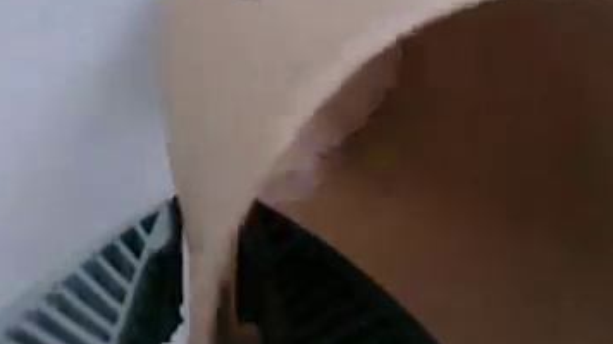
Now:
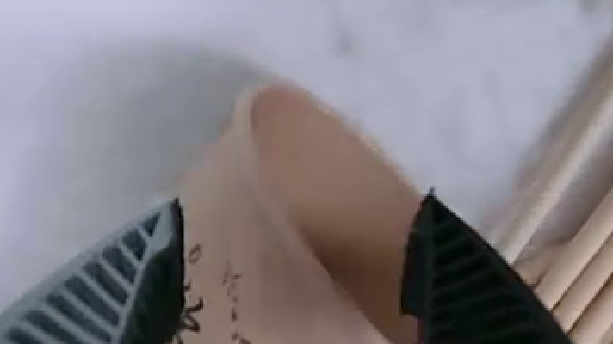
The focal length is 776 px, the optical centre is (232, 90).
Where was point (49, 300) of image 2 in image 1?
on the gripper
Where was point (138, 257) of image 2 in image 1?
on the gripper
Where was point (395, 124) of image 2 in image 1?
out of view
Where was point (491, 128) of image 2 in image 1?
out of view
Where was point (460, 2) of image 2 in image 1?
out of view
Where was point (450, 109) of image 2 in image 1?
out of view
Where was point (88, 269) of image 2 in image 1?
on the gripper
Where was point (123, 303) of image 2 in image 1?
on the gripper
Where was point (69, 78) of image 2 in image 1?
out of view
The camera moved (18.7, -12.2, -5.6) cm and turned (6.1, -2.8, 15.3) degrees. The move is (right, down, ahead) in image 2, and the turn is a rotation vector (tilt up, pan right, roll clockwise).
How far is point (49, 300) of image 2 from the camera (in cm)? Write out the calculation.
In image 1: it moves with the camera, so can't triangulate
Depth: about 10.3 cm
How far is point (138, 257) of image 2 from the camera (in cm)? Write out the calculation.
In image 1: it moves with the camera, so can't triangulate
Depth: about 11.7 cm
